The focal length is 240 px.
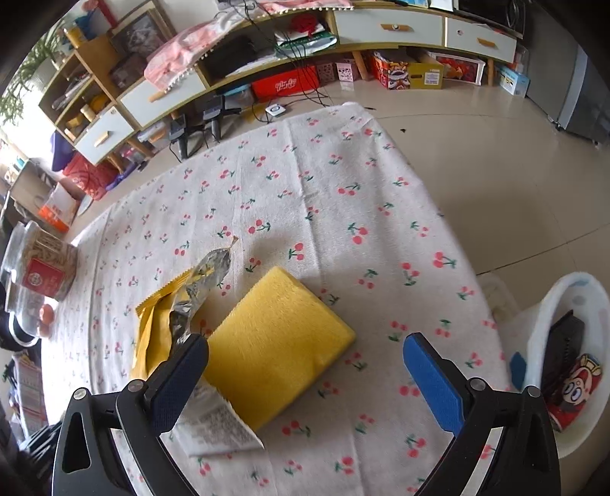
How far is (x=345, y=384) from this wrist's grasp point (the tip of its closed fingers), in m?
0.04

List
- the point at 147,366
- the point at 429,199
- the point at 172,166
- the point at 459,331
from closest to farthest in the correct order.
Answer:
the point at 147,366 → the point at 459,331 → the point at 429,199 → the point at 172,166

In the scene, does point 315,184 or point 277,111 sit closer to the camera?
point 315,184

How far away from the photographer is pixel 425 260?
15.2cm

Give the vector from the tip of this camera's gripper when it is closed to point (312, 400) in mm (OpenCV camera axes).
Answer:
(3, 46, 2)

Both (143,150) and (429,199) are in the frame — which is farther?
(143,150)

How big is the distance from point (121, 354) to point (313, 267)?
221mm

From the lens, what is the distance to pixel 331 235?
16.8 centimetres

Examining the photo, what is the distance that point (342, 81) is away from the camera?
812 millimetres

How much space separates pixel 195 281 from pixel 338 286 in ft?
0.33

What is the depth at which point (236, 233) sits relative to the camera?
7.46 inches

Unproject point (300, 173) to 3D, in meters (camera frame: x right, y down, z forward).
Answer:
(-0.005, -0.085, 0.196)

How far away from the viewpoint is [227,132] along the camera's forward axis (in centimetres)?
81.5

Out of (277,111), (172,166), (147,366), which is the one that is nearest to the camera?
(147,366)

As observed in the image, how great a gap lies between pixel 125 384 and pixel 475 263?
642mm

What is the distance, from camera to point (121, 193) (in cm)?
91.3

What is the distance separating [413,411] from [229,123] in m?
1.10

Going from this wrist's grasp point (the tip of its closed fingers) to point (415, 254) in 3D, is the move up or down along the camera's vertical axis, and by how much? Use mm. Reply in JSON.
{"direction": "up", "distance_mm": 47}

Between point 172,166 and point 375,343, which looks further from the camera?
point 172,166

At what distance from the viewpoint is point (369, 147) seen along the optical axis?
20.2 cm

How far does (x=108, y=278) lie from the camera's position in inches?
8.63

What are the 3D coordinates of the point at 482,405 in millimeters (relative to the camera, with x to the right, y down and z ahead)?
(58, 45, 51)

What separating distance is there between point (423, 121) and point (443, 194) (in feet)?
1.12

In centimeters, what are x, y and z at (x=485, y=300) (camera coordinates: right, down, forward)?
(12.9, 2.3, 13.2)

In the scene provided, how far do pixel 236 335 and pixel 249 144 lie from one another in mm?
206

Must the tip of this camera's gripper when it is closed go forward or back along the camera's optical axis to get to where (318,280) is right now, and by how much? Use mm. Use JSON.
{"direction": "forward", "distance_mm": 29}

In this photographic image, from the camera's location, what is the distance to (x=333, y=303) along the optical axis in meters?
0.15
